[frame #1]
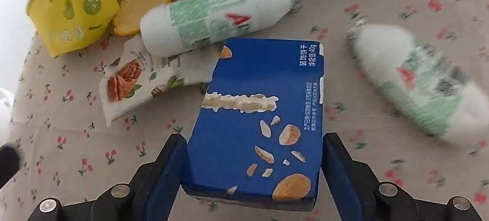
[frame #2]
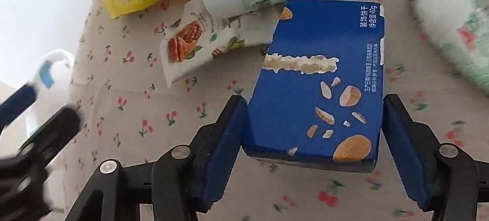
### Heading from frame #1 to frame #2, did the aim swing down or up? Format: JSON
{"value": "down"}

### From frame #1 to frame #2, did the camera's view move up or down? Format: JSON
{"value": "down"}

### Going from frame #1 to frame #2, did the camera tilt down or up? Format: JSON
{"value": "down"}

